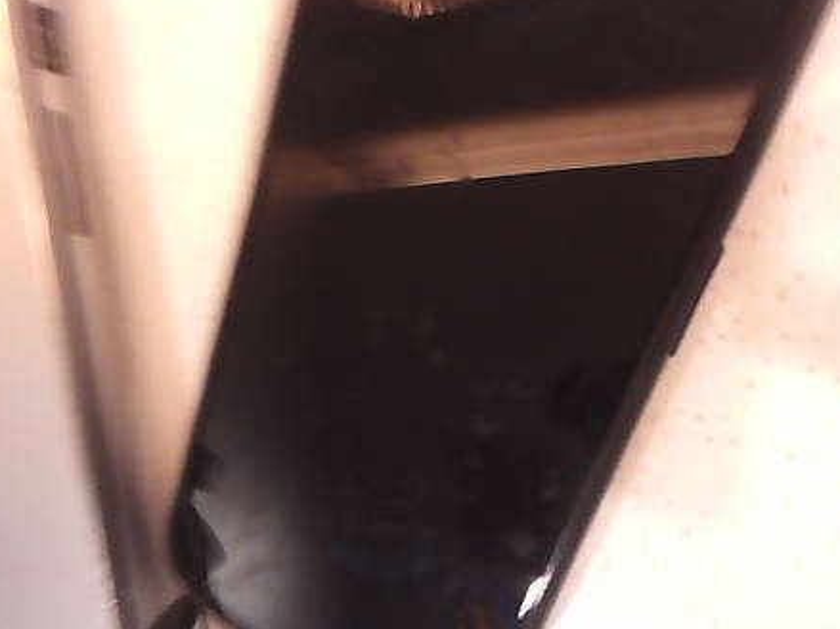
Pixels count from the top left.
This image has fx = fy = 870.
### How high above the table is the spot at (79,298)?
about 1.7 cm

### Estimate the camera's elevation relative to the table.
about 13.7 cm

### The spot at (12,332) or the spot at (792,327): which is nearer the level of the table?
the spot at (792,327)

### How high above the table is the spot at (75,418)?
about 2.2 cm

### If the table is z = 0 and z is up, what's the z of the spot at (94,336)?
about 1.5 cm

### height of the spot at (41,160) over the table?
about 1.9 cm

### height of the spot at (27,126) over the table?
about 2.1 cm

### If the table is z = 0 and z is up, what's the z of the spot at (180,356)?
about 0.0 cm

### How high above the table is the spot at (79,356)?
about 1.9 cm

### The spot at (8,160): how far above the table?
about 2.1 cm

